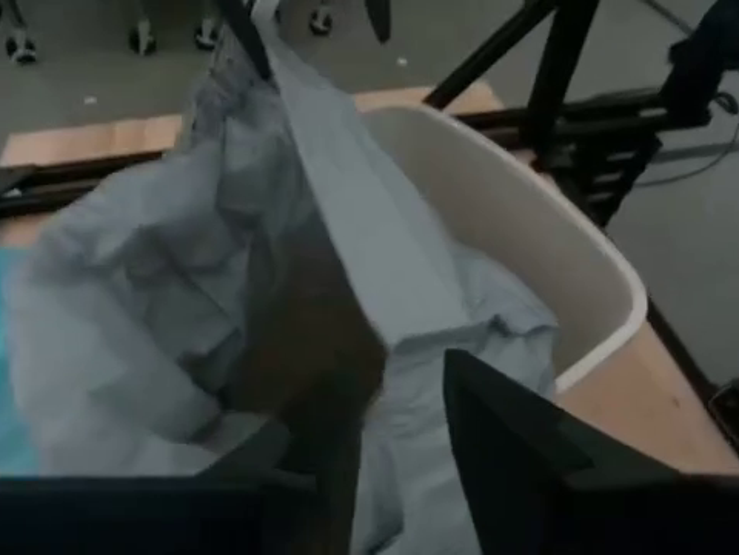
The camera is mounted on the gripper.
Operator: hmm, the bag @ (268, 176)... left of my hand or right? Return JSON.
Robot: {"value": "left"}
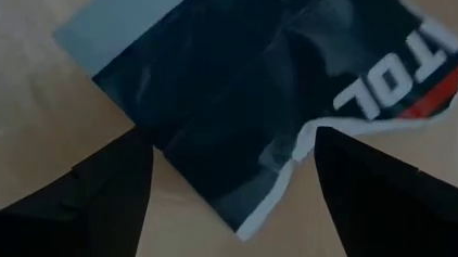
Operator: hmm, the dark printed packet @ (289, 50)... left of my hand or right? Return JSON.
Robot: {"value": "right"}
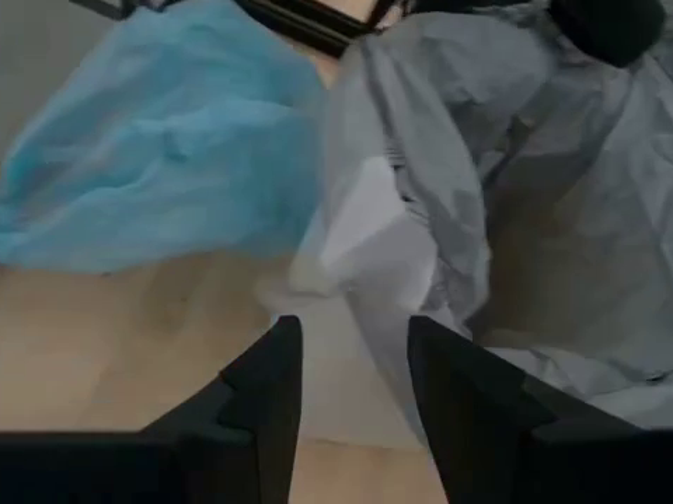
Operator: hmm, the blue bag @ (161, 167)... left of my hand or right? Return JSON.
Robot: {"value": "left"}
